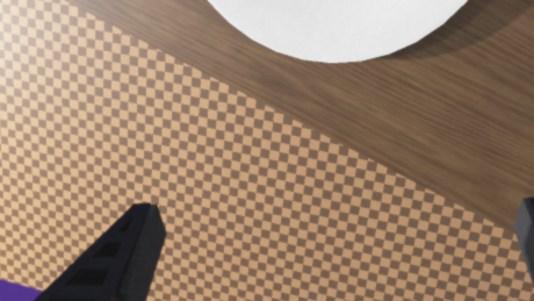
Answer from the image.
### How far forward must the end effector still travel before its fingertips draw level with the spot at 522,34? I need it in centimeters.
24 cm

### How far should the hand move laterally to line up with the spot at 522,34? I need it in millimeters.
133 mm to the right

